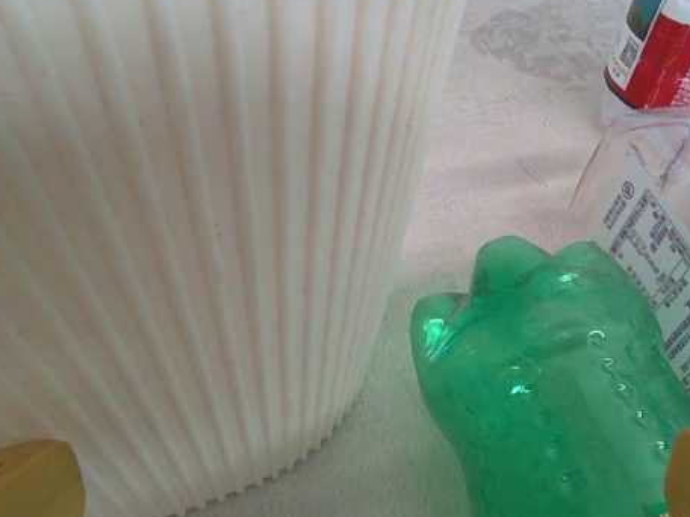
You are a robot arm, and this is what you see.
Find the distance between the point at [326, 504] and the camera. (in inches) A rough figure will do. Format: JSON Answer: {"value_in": 6}
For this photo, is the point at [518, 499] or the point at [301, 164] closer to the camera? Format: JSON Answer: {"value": "point at [301, 164]"}
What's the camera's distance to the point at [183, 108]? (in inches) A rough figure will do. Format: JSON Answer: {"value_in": 3}
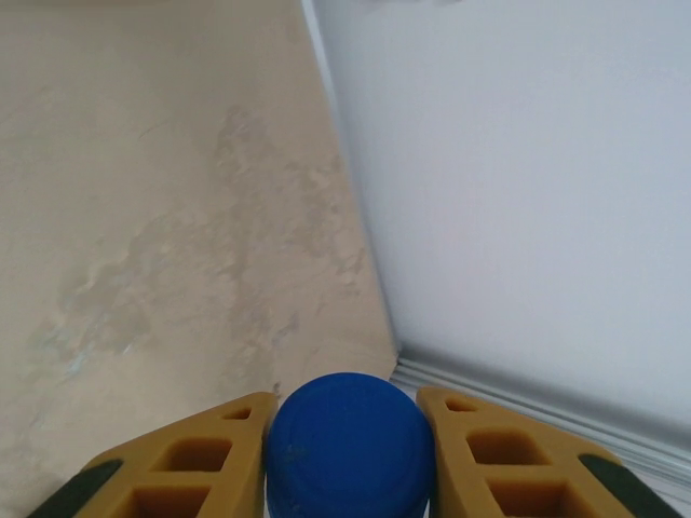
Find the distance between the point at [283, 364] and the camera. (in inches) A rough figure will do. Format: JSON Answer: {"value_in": 22}
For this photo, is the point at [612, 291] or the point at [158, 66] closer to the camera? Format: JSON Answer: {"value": "point at [158, 66]"}
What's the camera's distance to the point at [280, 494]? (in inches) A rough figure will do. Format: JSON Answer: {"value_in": 3}
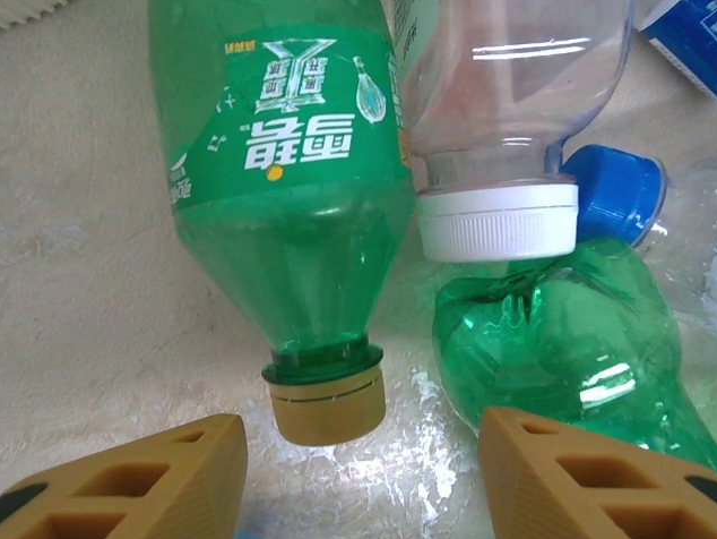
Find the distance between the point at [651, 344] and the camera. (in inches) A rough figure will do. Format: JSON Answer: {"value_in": 4}
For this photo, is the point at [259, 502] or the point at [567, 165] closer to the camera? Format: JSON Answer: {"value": "point at [567, 165]"}
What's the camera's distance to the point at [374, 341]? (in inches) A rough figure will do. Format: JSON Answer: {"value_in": 6}
